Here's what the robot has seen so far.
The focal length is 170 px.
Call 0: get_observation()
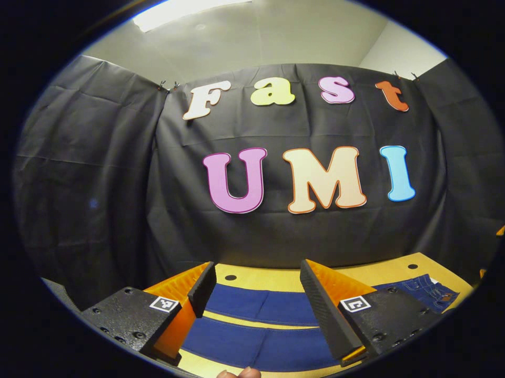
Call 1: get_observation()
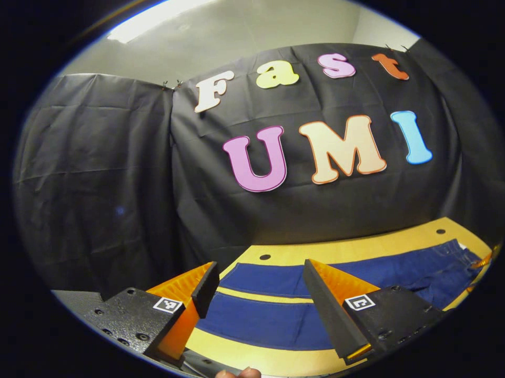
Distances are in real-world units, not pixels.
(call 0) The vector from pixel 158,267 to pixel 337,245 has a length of 107.0cm.
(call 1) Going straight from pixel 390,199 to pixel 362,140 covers 32.4cm.
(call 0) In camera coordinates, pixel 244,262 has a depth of 78.3cm.
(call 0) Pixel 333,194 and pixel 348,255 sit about 32.9cm from each other.
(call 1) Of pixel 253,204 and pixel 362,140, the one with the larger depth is pixel 253,204.
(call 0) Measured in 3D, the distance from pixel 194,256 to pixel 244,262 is 31.6cm.
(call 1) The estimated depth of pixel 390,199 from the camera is 56.3cm.
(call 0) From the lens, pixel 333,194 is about 63.4cm away.
